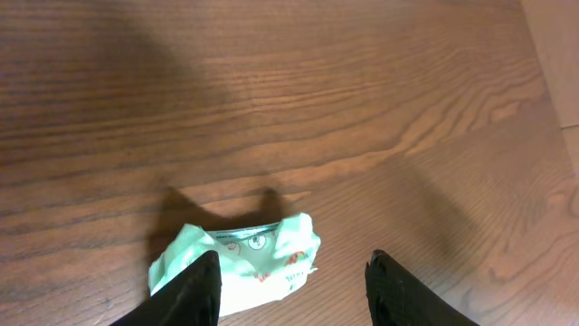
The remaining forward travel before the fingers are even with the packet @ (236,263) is 6 cm.
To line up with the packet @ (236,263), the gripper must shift left.
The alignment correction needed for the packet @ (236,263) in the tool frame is 3 cm to the left and 6 cm down.
